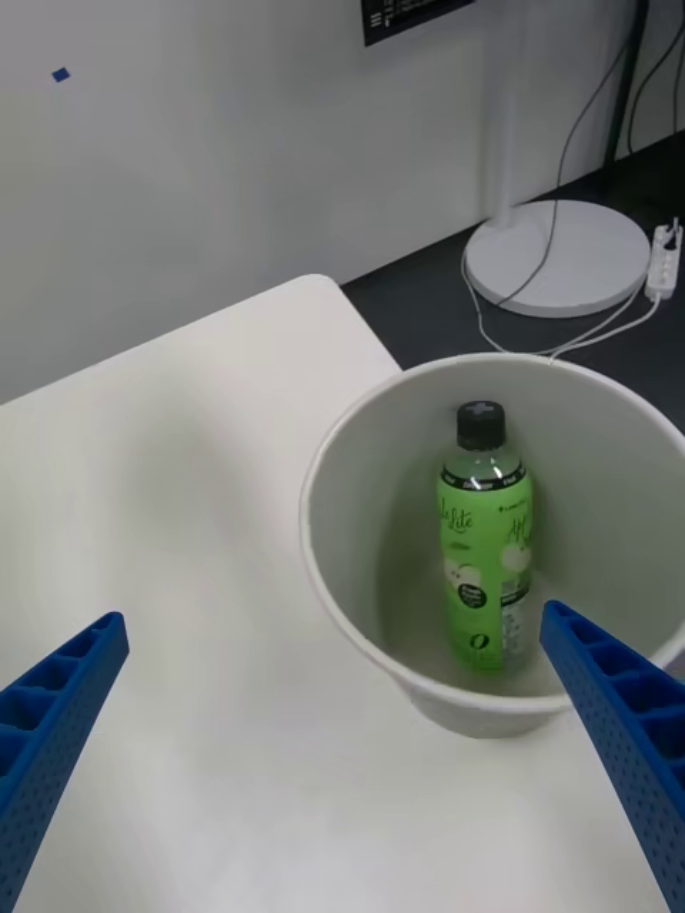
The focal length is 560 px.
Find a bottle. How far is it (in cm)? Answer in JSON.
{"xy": [484, 500], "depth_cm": 35.4}
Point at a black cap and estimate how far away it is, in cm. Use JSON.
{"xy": [478, 422], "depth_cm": 35.1}
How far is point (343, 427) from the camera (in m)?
0.333
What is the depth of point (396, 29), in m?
1.124
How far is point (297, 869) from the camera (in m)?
0.402
